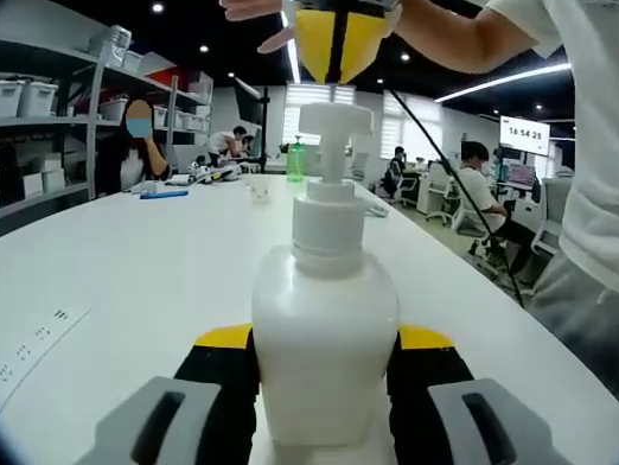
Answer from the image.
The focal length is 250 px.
(1) How far into the scene is the spot at [423, 96], counting from the camera, in cm? Tell me briefly.
Solution: Roughly 535.2 centimetres from the viewpoint.
(2) Estimate the real-world distance between the spot at [138, 163] and the spot at [125, 237]. Use cm. Answer in a sentence.
Solution: They're about 103.8 centimetres apart.
(3) Please report the distance between the lens and the spot at [125, 237]. Use cm. Tell me briefly.
Solution: Somewhere near 43.7 centimetres.
(4) depth from camera for the spot at [202, 374]
Use cm. Tell me briefly.
Solution: Around 7.3 centimetres.
